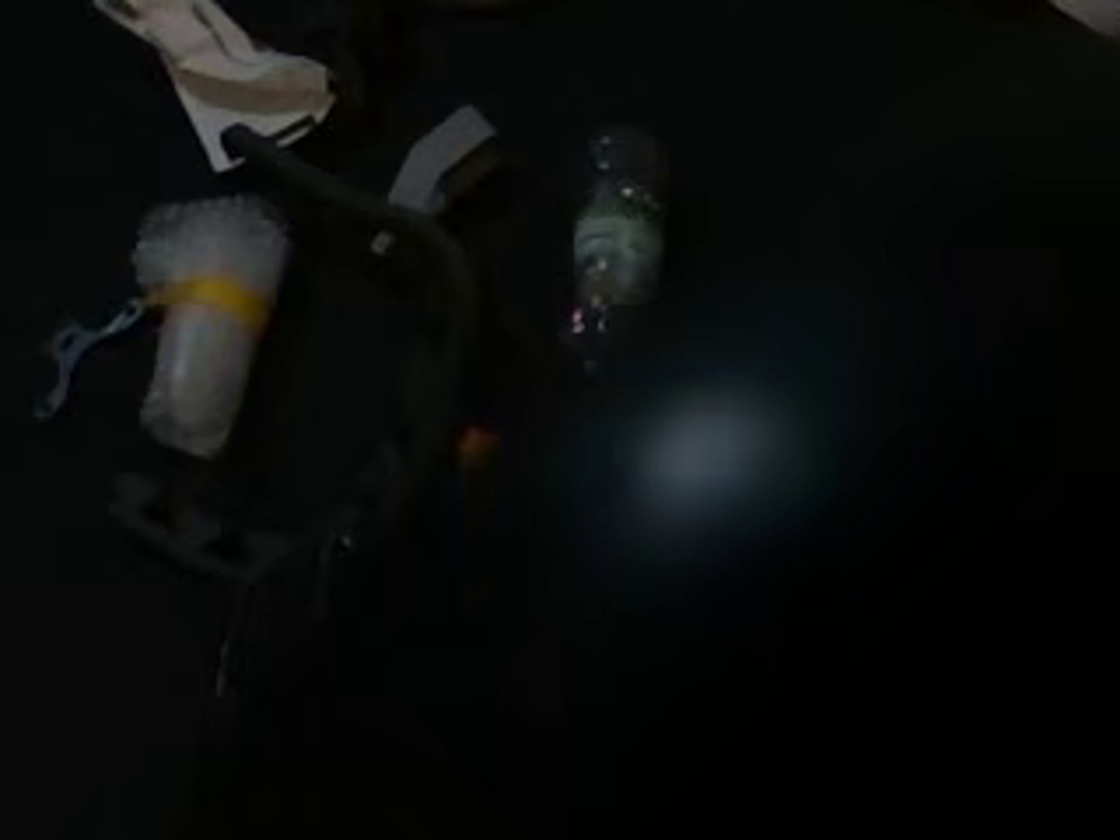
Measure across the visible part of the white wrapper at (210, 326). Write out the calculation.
Actual size: about 15.4 cm
Edges: (210, 201), (210, 456)
Size in the image = 456 - 201 = 255 px
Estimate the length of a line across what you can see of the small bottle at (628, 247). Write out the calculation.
Actual size: about 4.9 cm
Edges: (574, 244), (664, 250)
Size in the image = sqrt((664 - 574)^2 + (250 - 244)^2) = 90 px
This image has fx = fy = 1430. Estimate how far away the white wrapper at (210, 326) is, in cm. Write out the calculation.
Distance from the camera = focal length * actual size / size in the image = 1430 * 15.4 / 255 = 86.4 cm
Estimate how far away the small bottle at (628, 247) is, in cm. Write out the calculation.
Distance from the camera = focal length * actual size / size in the image = 1430 * 4.9 / 90 = 77.9 cm
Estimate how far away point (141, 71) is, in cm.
96.6
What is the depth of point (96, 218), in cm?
92.4
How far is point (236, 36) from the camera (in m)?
0.924
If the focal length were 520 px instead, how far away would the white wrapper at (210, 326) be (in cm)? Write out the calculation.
Distance from the camera = focal length * actual size / size in the image = 520 * 15.4 / 255 = 31.4 cm
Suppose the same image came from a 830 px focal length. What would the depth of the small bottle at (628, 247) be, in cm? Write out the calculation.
Distance from the camera = focal length * actual size / size in the image = 830 * 4.9 / 90 = 45.2 cm
